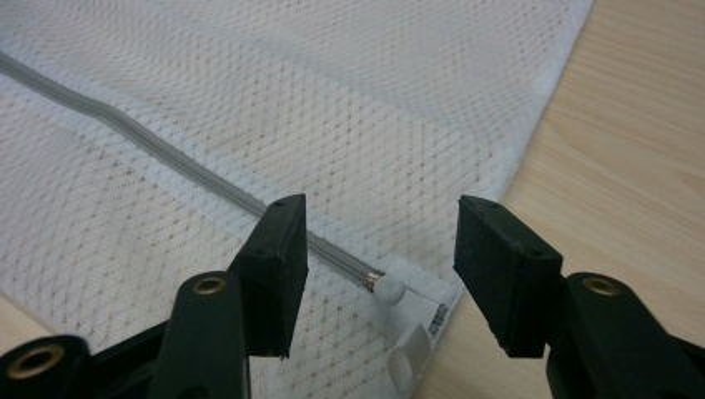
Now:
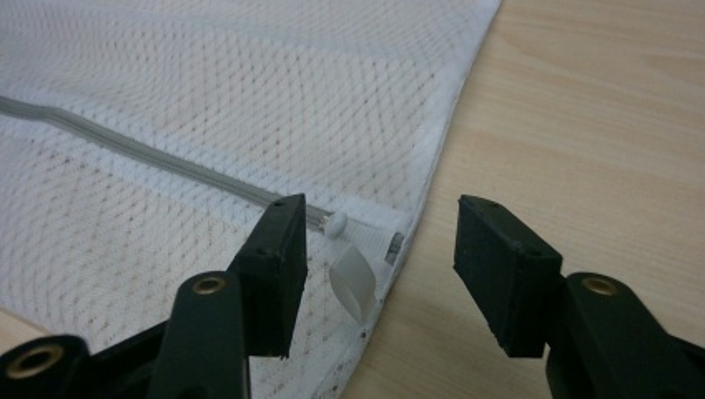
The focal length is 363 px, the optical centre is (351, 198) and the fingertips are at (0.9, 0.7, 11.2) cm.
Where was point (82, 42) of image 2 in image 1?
[141, 41]
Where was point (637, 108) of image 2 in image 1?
[669, 221]
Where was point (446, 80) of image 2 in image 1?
[503, 162]
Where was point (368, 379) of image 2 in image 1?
out of view
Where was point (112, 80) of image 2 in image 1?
[168, 87]
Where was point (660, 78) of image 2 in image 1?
[691, 196]
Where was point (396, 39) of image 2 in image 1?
[454, 106]
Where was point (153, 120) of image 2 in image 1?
[208, 139]
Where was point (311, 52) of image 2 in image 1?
[376, 105]
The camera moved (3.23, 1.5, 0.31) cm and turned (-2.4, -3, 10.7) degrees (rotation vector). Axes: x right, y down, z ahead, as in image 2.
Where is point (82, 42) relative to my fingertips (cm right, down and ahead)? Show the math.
In image 1: (141, 41)
Lens distortion: small
Corrected for the turn = (141, 41) rotated by (2.4, 3, -10.7) degrees = (136, 68)
Disparity in x = 136 - 82 = 54 px
Pixels from centre = 136 - 351 = -215 px
Depth = (focal length * move right - pixels from centre * move ahead) / disparity = (363 * 3.23 - (-215) * 0.31) / 54 = (1172.49 - (-66.65)) / 54 = 1239.14 / 54 = 22.9 cm
Right of the camera: about -17.2 cm
Down from the camera: about -10.0 cm
Offset = (right, down, depth) - fingertips = (-17.2, -10.0, 22.9) - (0.9, 0.7, 11.2) = (-18.1, -10.7, 11.7) cm
Between the fingers? no
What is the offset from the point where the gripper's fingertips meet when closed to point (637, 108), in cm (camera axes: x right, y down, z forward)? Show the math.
In image 1: (669, 221)
Lens distortion: small
Corrected for the turn = (669, 221) rotated by (2.4, 3, -10.7) degrees = (702, 142)
Disparity in x = 702 - 637 = 65 px
Pixels from centre = 702 - 351 = 351 px
Depth = (focal length * move right - pixels from centre * move ahead) / disparity = (363 * 3.23 - 351 * 0.31) / 65 = (1172.49 - 108.81) / 65 = 1063.68 / 65 = 16.4 cm
Right of the camera: about 13.1 cm
Down from the camera: about -4.1 cm
Offset = (right, down, depth) - fingertips = (13.1, -4.1, 16.4) - (0.9, 0.7, 11.2) = (12.2, -4.8, 5.2) cm
Between the fingers? no
